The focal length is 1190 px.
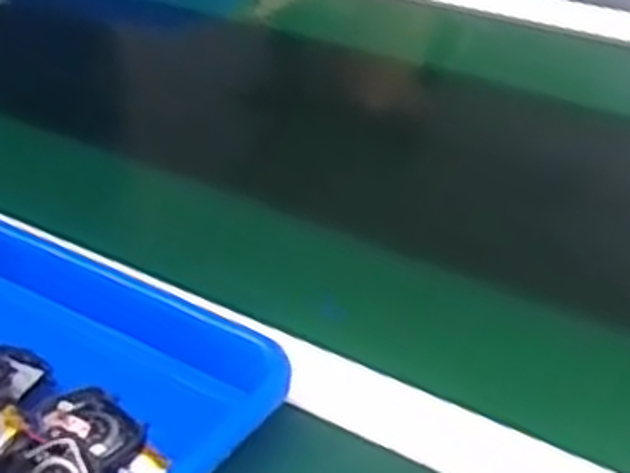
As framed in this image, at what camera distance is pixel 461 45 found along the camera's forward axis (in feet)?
5.059

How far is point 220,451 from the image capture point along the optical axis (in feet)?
1.689

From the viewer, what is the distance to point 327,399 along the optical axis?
1.853 ft

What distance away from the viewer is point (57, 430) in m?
0.519

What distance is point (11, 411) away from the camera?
0.533 meters

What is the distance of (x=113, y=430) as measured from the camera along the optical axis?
0.522 m

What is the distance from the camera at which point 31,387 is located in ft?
1.831
